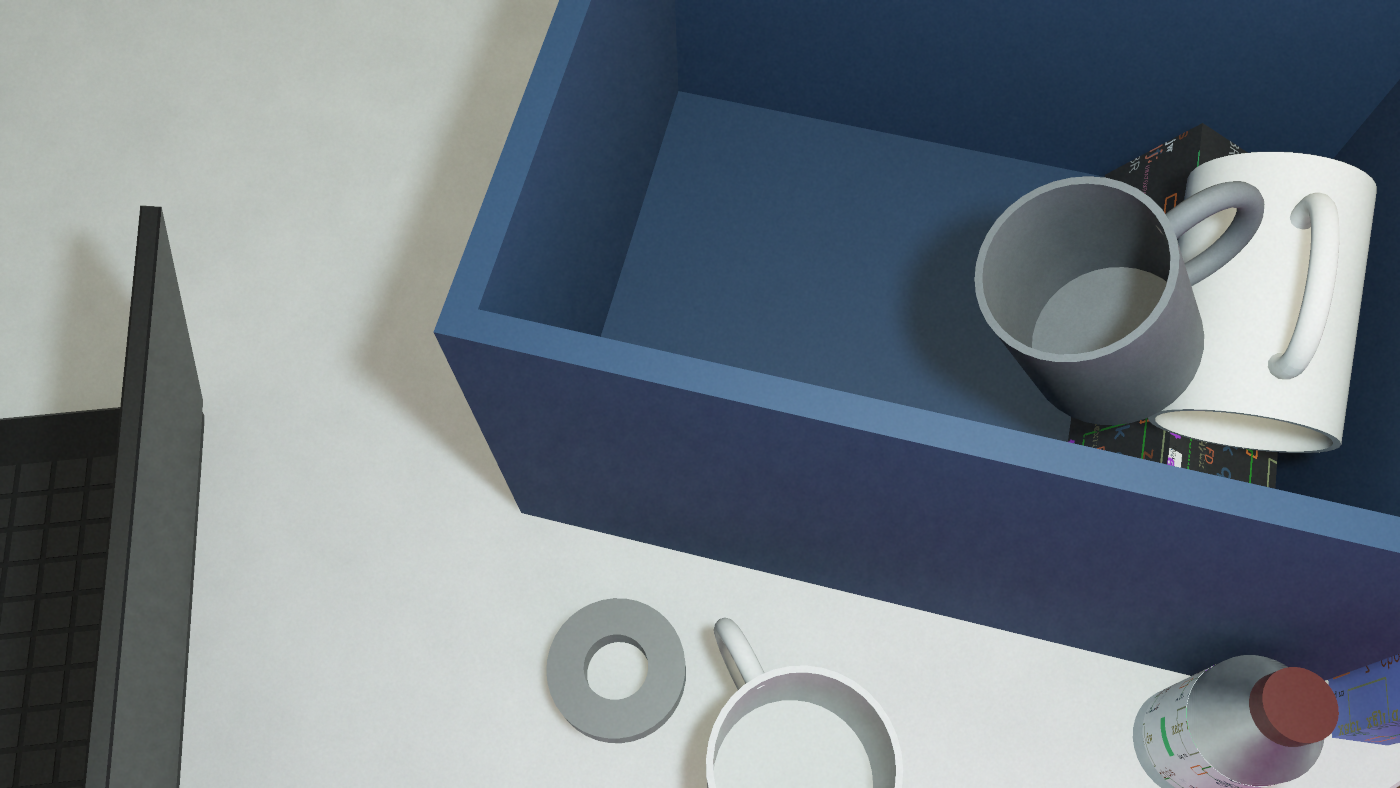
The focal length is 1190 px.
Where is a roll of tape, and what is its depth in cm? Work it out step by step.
Position in the image: (600, 633)
Opposite edges: (616, 598), (616, 742)
Size in the image = 742 - 598 = 144 px
Real size: about 7.0 cm
Depth = focal length * real size / size in the image = 1190 * 7.0 / 144 = 57.8 cm
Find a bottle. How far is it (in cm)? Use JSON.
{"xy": [1235, 726], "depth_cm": 49.5}
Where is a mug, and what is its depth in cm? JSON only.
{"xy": [797, 727], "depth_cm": 58.9}
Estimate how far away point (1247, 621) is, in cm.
50.3
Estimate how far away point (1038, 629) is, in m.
0.594
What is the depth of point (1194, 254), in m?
0.516
